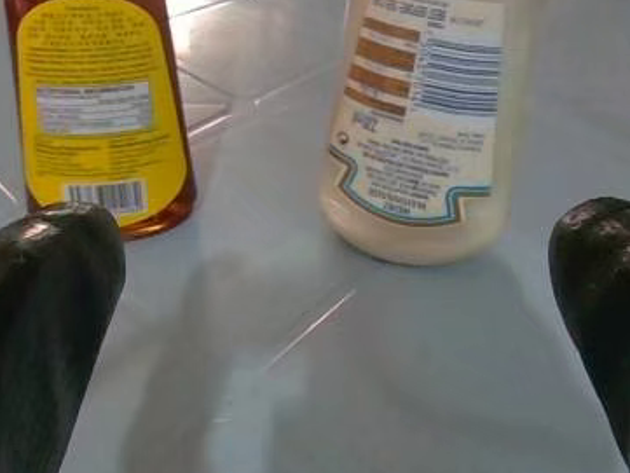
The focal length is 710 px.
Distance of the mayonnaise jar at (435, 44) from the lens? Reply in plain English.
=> The camera is 184mm from the mayonnaise jar at (435, 44).
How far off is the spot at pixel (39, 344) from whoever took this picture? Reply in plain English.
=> I'd estimate 75mm.
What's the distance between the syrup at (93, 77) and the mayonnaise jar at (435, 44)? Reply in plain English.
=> About 97mm apart.
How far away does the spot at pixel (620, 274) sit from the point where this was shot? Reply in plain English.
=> The spot at pixel (620, 274) sits about 85mm away.
